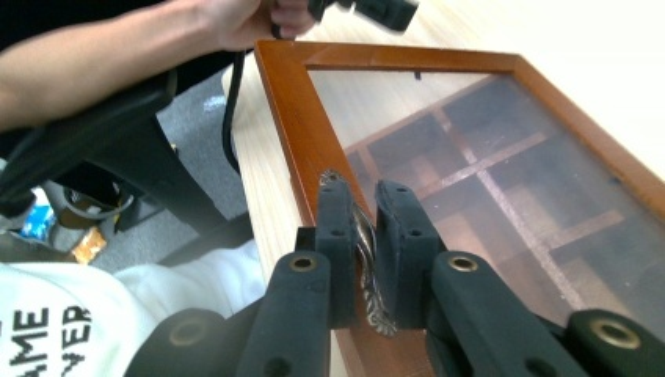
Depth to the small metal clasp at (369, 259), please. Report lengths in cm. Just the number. 10.1
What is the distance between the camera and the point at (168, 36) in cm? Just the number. 33.3
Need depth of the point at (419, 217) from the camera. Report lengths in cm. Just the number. 8.7
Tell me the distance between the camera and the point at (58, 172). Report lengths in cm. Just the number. 39.3
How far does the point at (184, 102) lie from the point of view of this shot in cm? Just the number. 182.3
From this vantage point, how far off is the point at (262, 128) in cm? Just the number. 41.2
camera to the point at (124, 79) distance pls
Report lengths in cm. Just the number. 36.0
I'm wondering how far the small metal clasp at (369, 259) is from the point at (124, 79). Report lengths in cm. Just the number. 37.3
